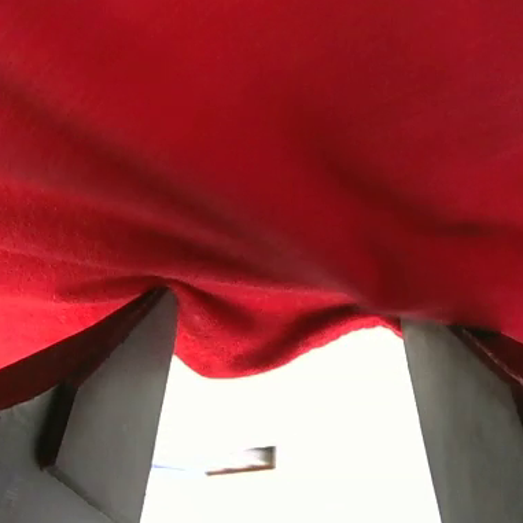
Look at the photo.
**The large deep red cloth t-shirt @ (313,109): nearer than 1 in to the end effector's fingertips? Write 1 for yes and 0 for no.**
0

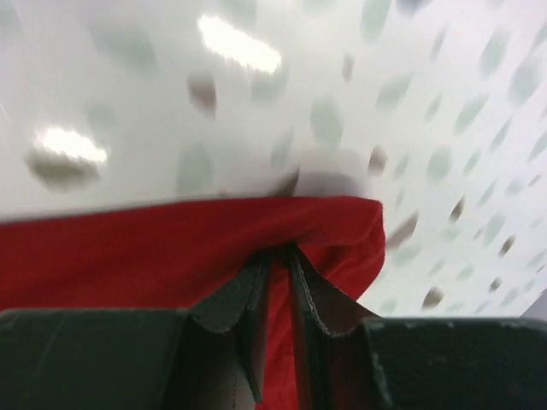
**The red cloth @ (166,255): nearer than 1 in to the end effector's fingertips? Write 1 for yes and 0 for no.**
0

